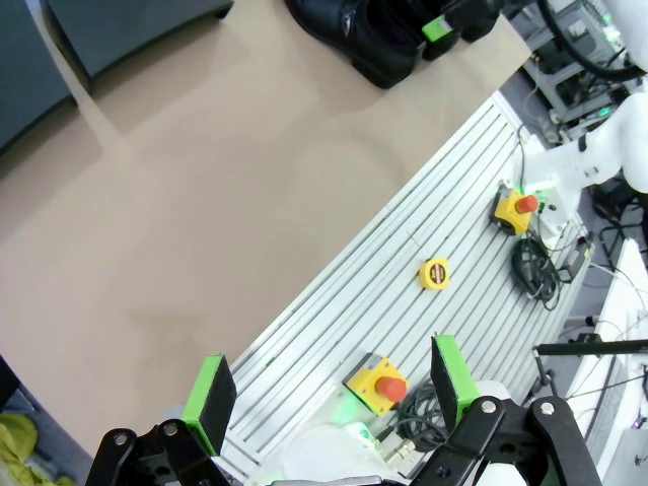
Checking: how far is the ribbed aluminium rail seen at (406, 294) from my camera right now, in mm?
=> 664 mm.
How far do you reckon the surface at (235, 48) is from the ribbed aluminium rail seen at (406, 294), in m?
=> 0.506 m.
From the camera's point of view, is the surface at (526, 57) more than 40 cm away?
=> Yes.
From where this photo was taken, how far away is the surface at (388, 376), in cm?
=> 54.8 cm.
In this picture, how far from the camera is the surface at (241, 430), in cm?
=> 52.2 cm.
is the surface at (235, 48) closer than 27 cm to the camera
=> No.
